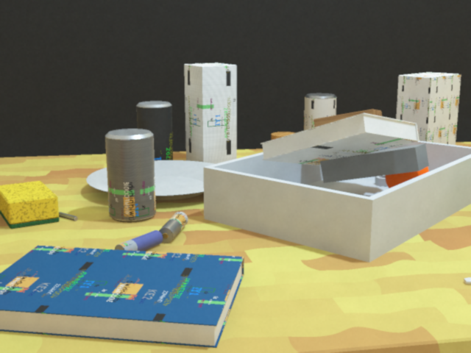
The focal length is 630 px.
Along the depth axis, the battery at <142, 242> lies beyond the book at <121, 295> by 16.4 cm.
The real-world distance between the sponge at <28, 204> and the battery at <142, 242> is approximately 19.8 cm.
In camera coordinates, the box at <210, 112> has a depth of 115.2 cm.
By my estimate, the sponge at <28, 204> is 85.2 cm from the camera.
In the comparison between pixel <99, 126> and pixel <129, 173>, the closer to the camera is pixel <129, 173>.
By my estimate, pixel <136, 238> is 75.5 cm from the camera.
